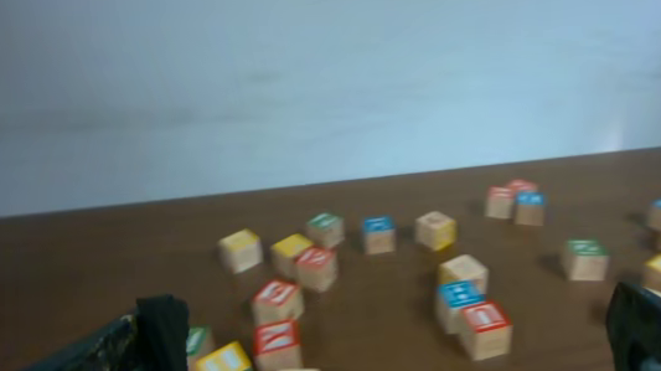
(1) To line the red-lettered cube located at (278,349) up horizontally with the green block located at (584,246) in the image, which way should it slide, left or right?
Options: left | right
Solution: right
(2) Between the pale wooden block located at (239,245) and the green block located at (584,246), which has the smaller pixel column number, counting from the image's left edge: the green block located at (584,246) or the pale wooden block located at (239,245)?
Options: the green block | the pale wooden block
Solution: the pale wooden block
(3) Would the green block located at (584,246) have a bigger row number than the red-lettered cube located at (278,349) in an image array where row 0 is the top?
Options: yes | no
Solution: no
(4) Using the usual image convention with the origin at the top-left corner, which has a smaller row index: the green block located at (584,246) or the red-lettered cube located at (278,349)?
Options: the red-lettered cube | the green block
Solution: the green block
